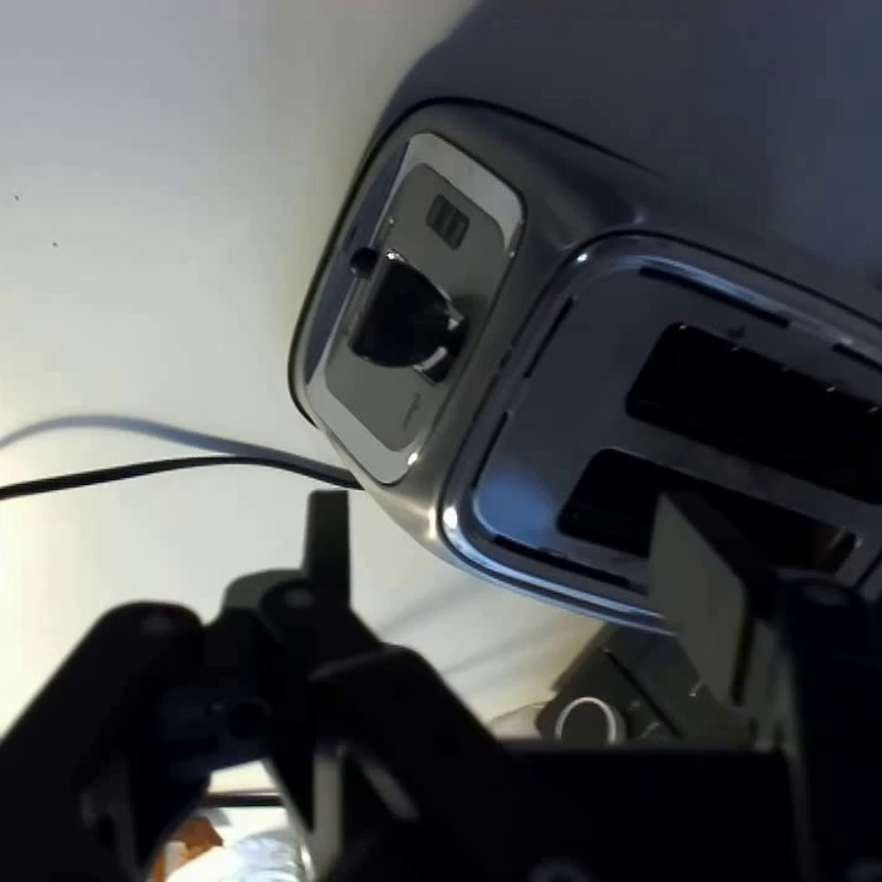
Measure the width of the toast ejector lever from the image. 0.037 m
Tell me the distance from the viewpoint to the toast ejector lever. 0.322 m
